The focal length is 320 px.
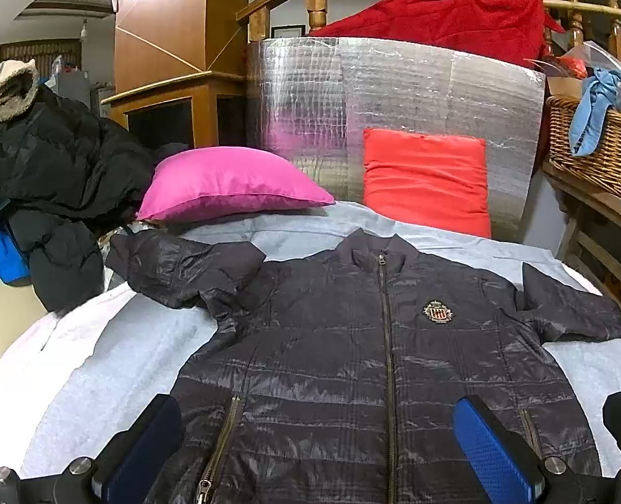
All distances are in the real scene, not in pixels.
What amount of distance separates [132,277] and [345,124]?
811 mm

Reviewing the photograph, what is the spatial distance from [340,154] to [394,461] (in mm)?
986

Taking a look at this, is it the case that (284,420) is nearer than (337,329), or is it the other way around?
(284,420)

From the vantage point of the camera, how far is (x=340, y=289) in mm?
535

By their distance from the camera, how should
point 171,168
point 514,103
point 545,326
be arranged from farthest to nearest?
point 514,103 → point 171,168 → point 545,326

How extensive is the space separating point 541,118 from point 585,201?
1.153 ft

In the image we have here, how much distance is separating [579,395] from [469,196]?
2.212ft

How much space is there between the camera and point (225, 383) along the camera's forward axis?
35.6 centimetres

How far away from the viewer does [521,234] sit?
1.036 m

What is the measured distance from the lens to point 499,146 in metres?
0.936

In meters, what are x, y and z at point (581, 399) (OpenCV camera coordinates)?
(0.410, 0.199, 0.316)

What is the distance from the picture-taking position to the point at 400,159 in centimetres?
94.6

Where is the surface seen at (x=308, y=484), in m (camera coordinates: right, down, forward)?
(-0.003, 0.215, 0.244)

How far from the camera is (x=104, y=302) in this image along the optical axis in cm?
49.2

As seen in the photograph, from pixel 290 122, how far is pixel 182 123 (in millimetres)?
362

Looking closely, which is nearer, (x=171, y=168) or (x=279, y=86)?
(x=171, y=168)

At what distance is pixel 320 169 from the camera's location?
111.9 cm

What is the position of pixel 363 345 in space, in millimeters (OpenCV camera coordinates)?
(73, 126, 420)

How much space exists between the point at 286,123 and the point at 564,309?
976mm

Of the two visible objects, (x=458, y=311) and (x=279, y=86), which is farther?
(x=279, y=86)

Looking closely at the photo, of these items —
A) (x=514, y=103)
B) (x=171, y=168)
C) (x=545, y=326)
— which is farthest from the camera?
(x=514, y=103)

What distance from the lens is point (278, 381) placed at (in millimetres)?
364

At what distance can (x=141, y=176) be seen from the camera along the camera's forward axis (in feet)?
2.069
